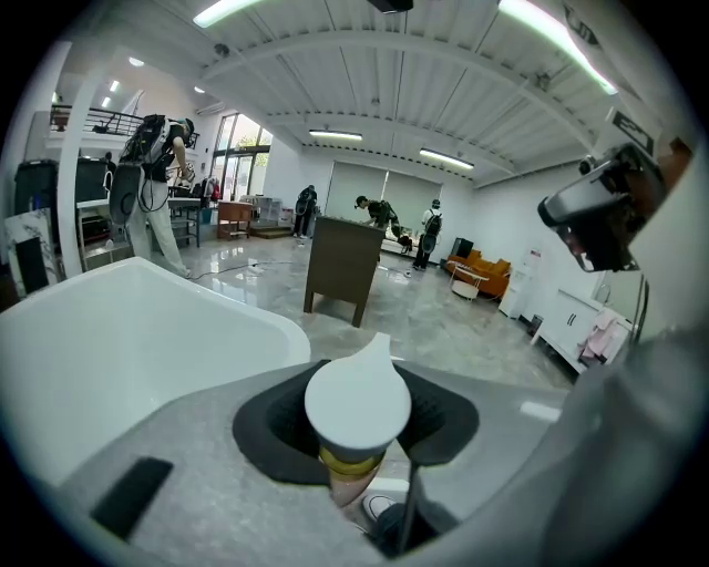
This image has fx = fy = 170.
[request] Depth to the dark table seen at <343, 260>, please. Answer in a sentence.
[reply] From the lens, the dark table seen at <343, 260> is about 3.7 ft away.
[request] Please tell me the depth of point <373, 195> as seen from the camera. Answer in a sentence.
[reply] Point <373, 195> has a depth from the camera of 15.1 ft.
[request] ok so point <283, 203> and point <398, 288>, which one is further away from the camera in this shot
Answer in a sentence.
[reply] Of the two, point <283, 203> and point <398, 288>, the farther is point <283, 203>.
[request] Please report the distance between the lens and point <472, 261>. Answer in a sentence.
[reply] The z-distance from the camera to point <472, 261> is 12.2 ft.
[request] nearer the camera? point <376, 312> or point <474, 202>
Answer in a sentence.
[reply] In the depth comparison of point <376, 312> and point <474, 202>, the closer one is point <376, 312>.
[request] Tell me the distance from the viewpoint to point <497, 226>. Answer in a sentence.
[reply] Point <497, 226> is at a depth of 10.3 ft.
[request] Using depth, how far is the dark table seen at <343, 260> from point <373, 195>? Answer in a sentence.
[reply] Between the dark table seen at <343, 260> and point <373, 195>, the distance is 13.8 ft.
